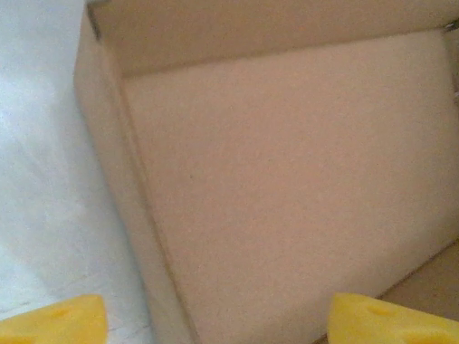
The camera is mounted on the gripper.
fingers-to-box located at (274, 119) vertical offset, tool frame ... 0.02 meters up.
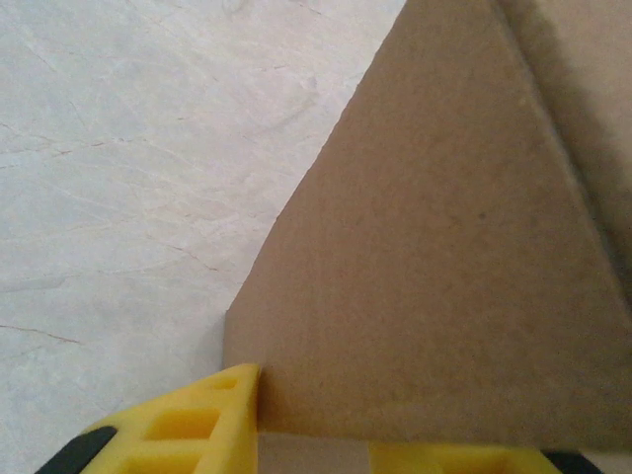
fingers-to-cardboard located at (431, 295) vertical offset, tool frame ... 0.04 meters up.
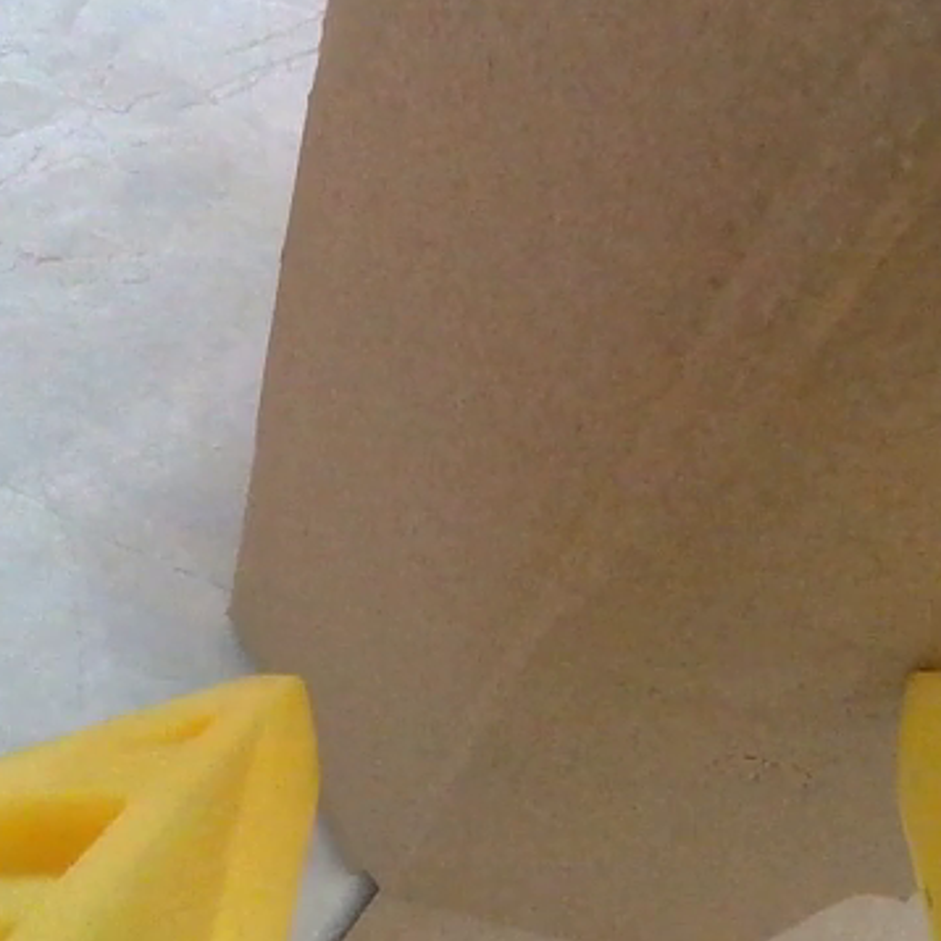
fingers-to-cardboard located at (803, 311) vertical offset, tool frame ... 0.05 meters up.
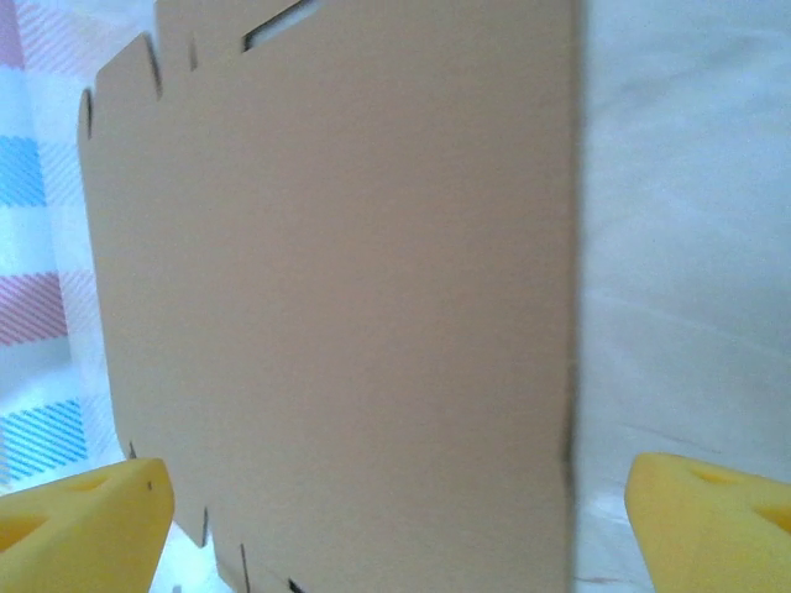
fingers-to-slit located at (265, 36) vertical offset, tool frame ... 0.08 meters up.
